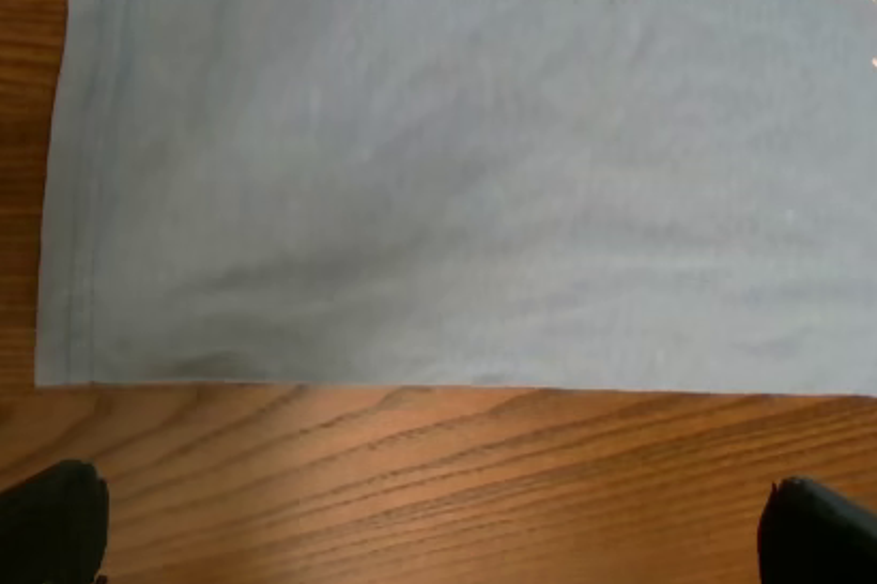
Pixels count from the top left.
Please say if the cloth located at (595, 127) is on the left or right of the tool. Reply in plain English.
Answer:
The side of the gripper that the cloth located at (595, 127) is on is the right.
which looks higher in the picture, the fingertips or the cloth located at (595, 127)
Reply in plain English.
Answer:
The cloth located at (595, 127) is higher in the picture.
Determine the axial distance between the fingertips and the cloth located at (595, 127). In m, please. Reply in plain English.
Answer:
Measured along the approach axis, the fingertips are short of the cloth located at (595, 127) by 0.155 m.
